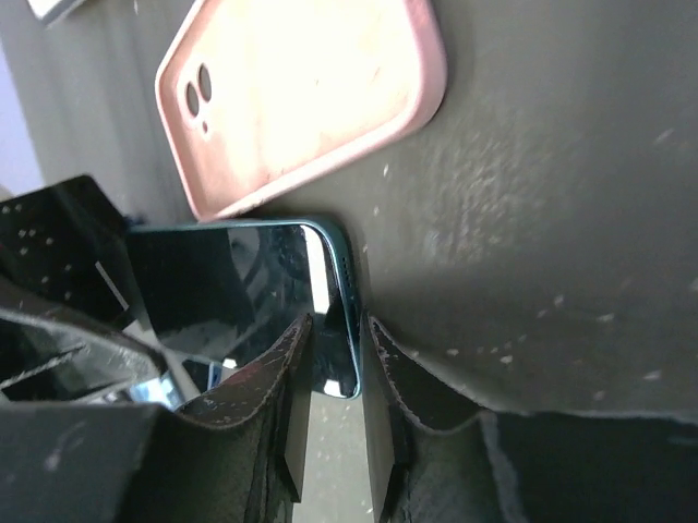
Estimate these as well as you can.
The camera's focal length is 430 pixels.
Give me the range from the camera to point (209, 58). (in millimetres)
183 mm.
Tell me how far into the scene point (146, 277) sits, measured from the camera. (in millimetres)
237 mm.
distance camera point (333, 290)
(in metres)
0.148 m.
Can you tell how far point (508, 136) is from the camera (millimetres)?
96 mm.
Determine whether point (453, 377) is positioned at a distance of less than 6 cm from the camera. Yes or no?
No.
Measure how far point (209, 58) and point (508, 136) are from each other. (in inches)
5.6 in.
